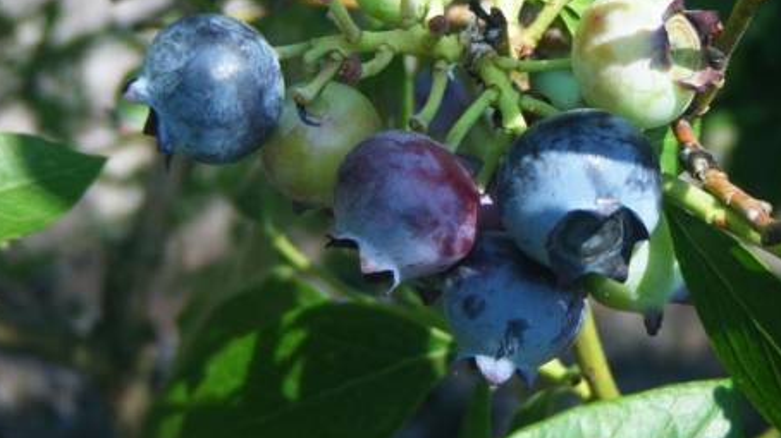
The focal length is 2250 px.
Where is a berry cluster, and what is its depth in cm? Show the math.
Position in the image: (425, 181)
Endpoints: (178, 21), (673, 268)
Span in the image = √((673 - 178)² + (268 - 21)²) = 553 px
True span ≈ 5.0 cm
Depth = focal length × true span / span in the image = 2250 × 5.0 / 553 = 20.3 cm
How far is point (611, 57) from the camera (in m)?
0.20
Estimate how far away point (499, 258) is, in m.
0.20
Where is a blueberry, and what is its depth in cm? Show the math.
Position in the image: (580, 193)
Endpoints: (577, 277), (582, 110)
Span in the image = √((582 - 577)² + (277 - 110)²) = 167 px
True span ≈ 1.4 cm
Depth = focal length × true span / span in the image = 2250 × 1.4 / 167 = 18.9 cm
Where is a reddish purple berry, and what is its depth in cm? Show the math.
Position in the image: (405, 205)
Endpoints: (356, 146), (453, 263)
Span in the image = √((453 - 356)² + (263 - 146)²) = 152 px
True span ≈ 1.3 cm
Depth = focal length × true span / span in the image = 2250 × 1.3 / 152 = 19.2 cm
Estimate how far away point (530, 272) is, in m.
0.20
